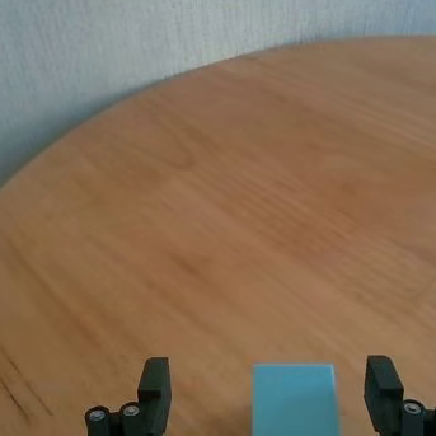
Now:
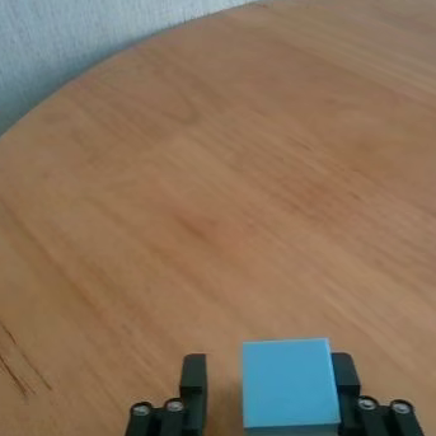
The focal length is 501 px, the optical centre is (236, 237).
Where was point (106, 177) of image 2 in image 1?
[105, 218]
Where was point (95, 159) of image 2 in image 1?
[96, 202]
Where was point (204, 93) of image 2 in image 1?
[197, 140]
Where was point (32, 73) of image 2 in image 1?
[37, 122]
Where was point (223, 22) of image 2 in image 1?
[215, 74]
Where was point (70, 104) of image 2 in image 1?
[72, 151]
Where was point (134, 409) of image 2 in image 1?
moved
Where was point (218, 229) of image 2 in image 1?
[209, 266]
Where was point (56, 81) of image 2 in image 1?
[59, 129]
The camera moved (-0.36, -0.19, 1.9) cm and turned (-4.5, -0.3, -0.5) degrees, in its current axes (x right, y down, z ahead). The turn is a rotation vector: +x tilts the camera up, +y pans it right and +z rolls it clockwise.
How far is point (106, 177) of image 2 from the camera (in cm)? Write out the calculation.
In image 1: (105, 218)
Lens distortion: small
With the camera's turn undone = (105, 218) rotated by (4.5, 0.3, 0.5) degrees = (107, 177)
Parallax in x = 107 - 106 = 1 px, too small to triangulate
Depth by eye ≈ 27.7 cm
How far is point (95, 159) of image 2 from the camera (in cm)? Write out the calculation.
In image 1: (96, 202)
Lens distortion: small
With the camera's turn undone = (96, 202) rotated by (4.5, 0.3, 0.5) degrees = (98, 161)
Parallax in x = 98 - 95 = 3 px, too small to triangulate
Depth by eye ≈ 28.8 cm
